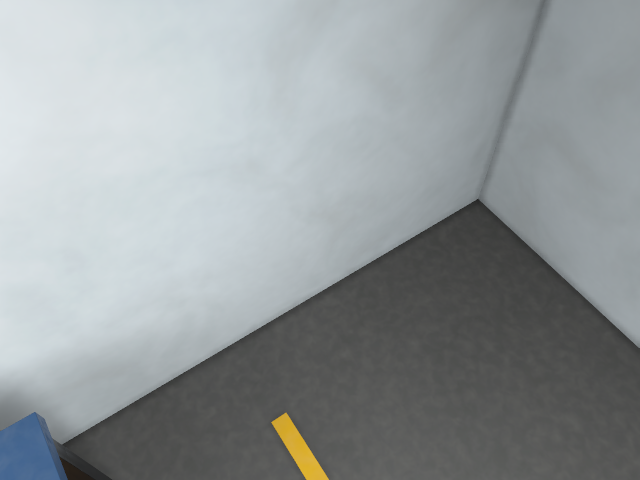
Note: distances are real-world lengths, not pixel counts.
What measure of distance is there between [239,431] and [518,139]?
1654mm

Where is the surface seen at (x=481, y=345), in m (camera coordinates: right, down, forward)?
(0.683, 0.446, 2.362)

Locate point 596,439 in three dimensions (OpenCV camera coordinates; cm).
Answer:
(105.6, 76.2, 213.4)

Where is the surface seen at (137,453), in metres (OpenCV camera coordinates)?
(-0.696, 0.815, 2.133)

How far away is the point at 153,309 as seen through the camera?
73.97 inches

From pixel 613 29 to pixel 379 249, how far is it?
4.114 feet

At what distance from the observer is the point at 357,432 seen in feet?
7.100

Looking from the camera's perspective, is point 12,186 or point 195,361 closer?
point 12,186

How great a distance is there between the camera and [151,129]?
135.3 centimetres

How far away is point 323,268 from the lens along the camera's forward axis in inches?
93.70

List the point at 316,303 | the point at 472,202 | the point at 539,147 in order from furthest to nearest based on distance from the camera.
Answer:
the point at 472,202 > the point at 316,303 > the point at 539,147

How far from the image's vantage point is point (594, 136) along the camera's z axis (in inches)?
79.69

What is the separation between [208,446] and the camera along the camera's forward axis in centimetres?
214.3

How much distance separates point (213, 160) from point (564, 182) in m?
1.466

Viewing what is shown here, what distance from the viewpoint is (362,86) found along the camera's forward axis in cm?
169.2

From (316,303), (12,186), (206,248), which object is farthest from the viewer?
(316,303)

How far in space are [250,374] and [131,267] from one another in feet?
2.765

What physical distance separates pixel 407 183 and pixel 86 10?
4.818 ft

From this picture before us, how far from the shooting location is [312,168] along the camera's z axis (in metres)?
1.837

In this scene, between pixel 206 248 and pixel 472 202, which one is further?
pixel 472 202

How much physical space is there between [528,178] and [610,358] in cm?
82.3

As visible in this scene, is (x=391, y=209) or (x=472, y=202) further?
(x=472, y=202)

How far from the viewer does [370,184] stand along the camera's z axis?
2.119 meters
